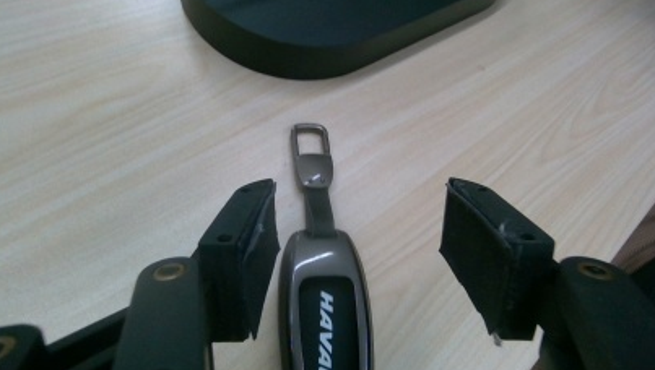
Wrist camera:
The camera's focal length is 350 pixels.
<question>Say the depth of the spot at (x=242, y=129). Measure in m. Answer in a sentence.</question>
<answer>In camera coordinates, the spot at (x=242, y=129) has a depth of 0.199 meters.</answer>
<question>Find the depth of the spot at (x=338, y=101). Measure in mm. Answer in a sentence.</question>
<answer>The range from the camera to the spot at (x=338, y=101) is 221 millimeters.</answer>
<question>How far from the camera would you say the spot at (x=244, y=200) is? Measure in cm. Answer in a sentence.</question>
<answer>The spot at (x=244, y=200) is at a depth of 9.1 centimeters.</answer>
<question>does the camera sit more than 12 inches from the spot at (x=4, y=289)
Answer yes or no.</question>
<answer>No</answer>
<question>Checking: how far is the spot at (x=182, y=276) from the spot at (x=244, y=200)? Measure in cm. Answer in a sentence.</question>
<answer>The straight-line distance between the spot at (x=182, y=276) and the spot at (x=244, y=200) is 2.8 centimeters.</answer>
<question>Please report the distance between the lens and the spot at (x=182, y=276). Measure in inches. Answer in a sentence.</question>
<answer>Along the camera's viewing axis, the spot at (x=182, y=276) is 2.7 inches out.</answer>
